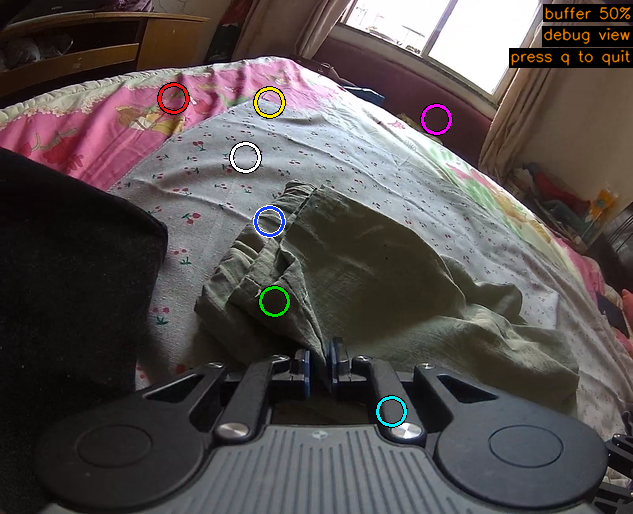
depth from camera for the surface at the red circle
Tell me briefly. 37.2 cm from the camera.
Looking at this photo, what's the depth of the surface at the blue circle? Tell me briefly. About 20.1 cm.
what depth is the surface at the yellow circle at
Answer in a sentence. It's about 48.0 cm away.
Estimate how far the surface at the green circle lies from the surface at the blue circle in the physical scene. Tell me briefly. Somewhere around 8.6 cm.
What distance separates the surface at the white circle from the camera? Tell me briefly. Maybe 29.1 cm.
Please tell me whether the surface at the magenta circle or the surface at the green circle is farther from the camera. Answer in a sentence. I think the surface at the magenta circle.
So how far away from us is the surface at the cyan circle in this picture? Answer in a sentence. It's 6.8 cm away.
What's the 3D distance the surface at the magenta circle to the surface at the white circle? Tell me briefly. 199.0 cm
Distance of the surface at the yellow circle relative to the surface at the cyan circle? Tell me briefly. Approximately 55.6 cm.
